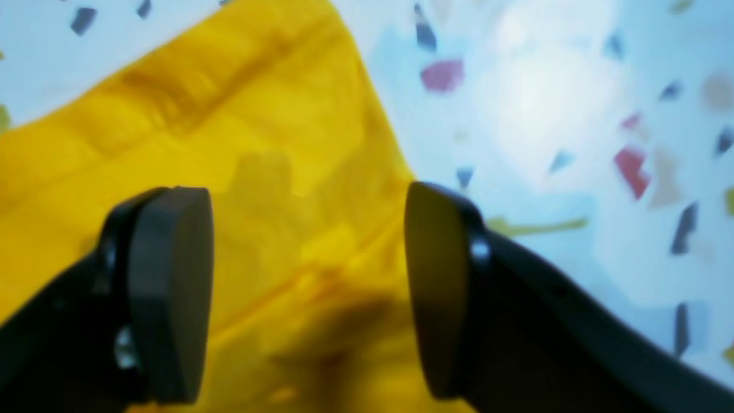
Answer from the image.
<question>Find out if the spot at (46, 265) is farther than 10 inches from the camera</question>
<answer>no</answer>
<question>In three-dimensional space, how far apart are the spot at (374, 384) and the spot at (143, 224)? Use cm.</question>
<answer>about 9.1 centimetres</answer>
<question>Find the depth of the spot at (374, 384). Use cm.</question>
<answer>about 14.7 centimetres</answer>
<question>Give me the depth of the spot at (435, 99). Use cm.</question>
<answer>about 16.7 centimetres</answer>
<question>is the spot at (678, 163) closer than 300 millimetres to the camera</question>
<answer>yes</answer>
